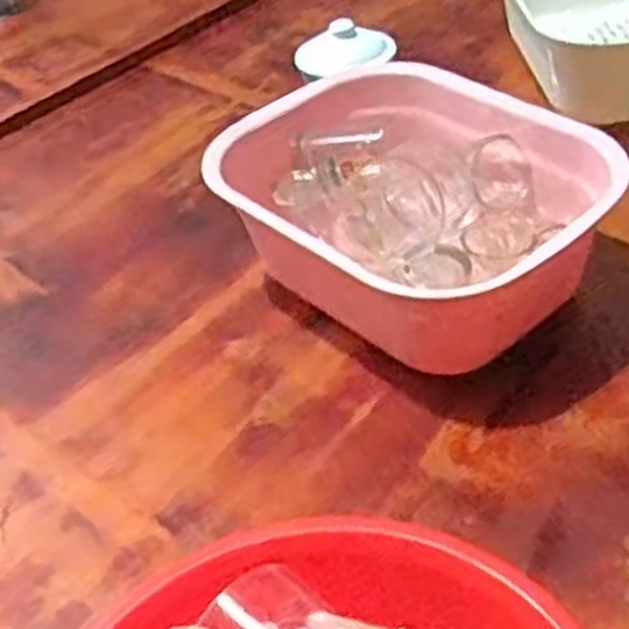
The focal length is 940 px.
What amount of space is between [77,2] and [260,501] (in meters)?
0.903

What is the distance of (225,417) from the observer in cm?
68.9

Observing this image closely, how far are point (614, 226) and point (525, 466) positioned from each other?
0.268m

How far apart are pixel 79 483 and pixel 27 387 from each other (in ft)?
0.394

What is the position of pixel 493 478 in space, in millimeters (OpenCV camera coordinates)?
(118, 108, 612)

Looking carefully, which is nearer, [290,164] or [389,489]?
[389,489]

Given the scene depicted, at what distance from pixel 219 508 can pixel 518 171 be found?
355mm

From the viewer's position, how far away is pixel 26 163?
1014mm

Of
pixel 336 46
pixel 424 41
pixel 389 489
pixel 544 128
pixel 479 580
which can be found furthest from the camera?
pixel 424 41

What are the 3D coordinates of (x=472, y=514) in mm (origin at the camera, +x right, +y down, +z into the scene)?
(101, 128, 592)

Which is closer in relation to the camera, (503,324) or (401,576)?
(401,576)

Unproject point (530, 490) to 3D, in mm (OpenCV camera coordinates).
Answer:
(141, 115, 600)

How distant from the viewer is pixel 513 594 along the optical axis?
1.468 feet

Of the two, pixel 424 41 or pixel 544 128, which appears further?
pixel 424 41

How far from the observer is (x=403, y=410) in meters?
0.663

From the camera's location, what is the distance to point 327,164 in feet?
2.506

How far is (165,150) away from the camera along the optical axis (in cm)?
98.3

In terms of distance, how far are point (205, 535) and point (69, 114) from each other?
63.9 cm

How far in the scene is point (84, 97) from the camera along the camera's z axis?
1.115m

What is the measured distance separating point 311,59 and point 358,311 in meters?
0.297

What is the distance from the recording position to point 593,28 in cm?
101.4

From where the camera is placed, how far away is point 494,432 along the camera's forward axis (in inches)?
25.21

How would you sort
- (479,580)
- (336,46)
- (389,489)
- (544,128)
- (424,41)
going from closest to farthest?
(479,580) → (389,489) → (544,128) → (336,46) → (424,41)
